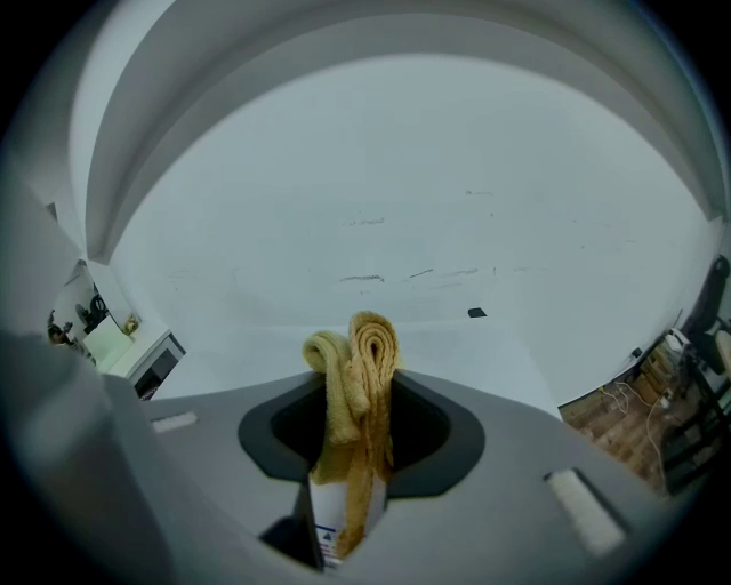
Question: For this image, determine the depth of pixel 411,319. [centimetres] Roughly is fine. Format: JSON
Answer: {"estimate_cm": 33}

Question: Of pixel 511,247 and pixel 281,386, is the latter farther from the camera? Format: JSON
Answer: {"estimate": false}

Question: depth from camera for the folded cloth at 368,349
[centimetres] Roughly is fine. Format: JSON
Answer: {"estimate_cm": 10}

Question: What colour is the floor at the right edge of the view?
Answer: The floor there is brown.

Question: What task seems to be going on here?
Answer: The gripper seems to be holding folded cloth up to a marked white surface, perhaps to wipe it clean.

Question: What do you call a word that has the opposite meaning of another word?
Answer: A word with the opposite meaning is called an antonym.

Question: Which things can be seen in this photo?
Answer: In view are a gripper, yellowish cloth, a white surface with dark marks, a small dark object on it, a white cabinet, a wooden floor, cables and some black furniture.

